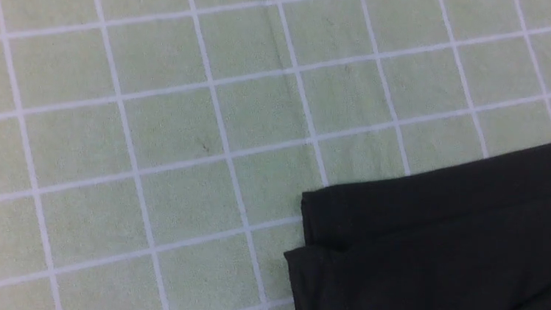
dist the surface at 35,103 to the surface at 415,84? No need to be exact. Reply in plain English. Answer: Roughly 200 millimeters.
The surface at 337,56 — depth? No need to be exact. Reply in plain English. Answer: I'd say 366 millimeters.
Give me the range from the camera to the surface at 513,232. No need to be exact. Reply in plain English. Answer: The camera is 355 millimeters from the surface at 513,232.
Pick the farther one: the surface at 29,301 or the surface at 309,38. Reply in plain English. Answer: the surface at 309,38
What's the camera's distance to the surface at 94,78? No need to be exact. Reply in plain English. Answer: About 333 millimeters from the camera.
Along the viewing direction, how far away is the surface at 35,103? No need to be exact. Reply in plain English. Answer: That's 323 millimeters.
